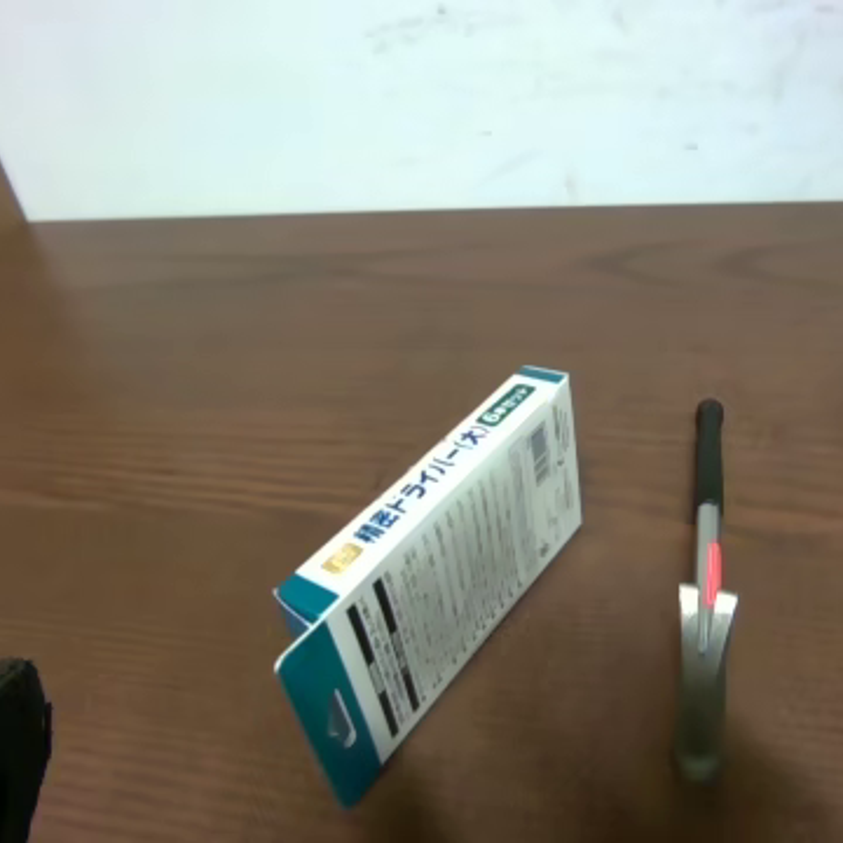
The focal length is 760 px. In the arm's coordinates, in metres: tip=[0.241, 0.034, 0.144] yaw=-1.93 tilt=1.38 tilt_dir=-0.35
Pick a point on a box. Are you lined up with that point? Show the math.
Box: pixel (396, 598)
Going straight down, the gripper lands: below the image
Gap right in the image: about -0.030 m
Gap up in the image: about 0.095 m
Image right, in the arm's axes = (cos(yaw), sin(yaw)) = (cos(-1.93), sin(-1.93)) = (-0.352, -0.936)
Image up, in the arm's axes = (-sin(yaw), cos(yaw)) = (0.936, -0.352)
Move = gap right * image right + gap up * image up = -0.030 * (-0.352, -0.936) + 0.095 * (0.936, -0.352) = (0.099, -0.005) m
Goal = tip + move = (0.241, 0.034) + (0.099, -0.005) = (0.340, 0.029) m
Distance to move = sqrt(0.099^2 + (-0.005)^2) = 0.099 m
Lined up (within 0.02 m)? 0.099 >= 0.02, so no
